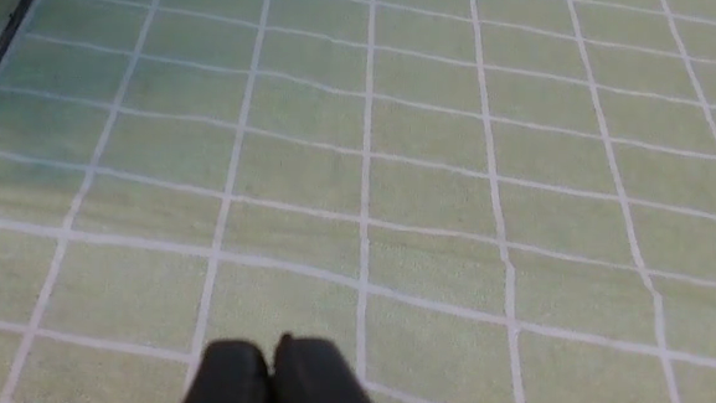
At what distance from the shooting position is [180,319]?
1.140 ft

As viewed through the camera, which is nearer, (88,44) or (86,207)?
(86,207)

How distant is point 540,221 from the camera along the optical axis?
42.5cm

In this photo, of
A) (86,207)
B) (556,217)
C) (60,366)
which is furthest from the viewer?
(556,217)

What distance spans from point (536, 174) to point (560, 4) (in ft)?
0.489

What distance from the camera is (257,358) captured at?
0.110 m

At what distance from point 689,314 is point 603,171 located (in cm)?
8.0

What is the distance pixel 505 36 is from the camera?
53.0 centimetres

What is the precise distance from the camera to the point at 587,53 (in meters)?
0.531

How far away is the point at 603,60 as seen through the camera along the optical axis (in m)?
0.530

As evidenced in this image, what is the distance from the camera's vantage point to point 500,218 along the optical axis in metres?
0.422

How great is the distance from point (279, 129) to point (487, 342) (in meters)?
0.124

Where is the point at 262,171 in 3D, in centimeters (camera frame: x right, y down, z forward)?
(-3.5, -1.1, 41.6)

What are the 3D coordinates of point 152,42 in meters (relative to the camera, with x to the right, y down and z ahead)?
(-0.087, -0.068, 0.470)

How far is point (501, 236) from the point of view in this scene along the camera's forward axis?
41.3cm

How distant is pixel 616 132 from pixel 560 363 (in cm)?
14.9

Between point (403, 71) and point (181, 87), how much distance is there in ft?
0.329

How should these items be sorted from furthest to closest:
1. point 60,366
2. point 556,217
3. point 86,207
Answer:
point 556,217 > point 86,207 > point 60,366

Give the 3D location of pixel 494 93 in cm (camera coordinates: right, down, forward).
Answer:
(5.8, -4.7, 49.1)

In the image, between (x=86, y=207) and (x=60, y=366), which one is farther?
(x=86, y=207)

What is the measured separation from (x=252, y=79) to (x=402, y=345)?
152mm

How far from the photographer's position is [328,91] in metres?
0.468

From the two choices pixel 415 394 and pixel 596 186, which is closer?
pixel 415 394
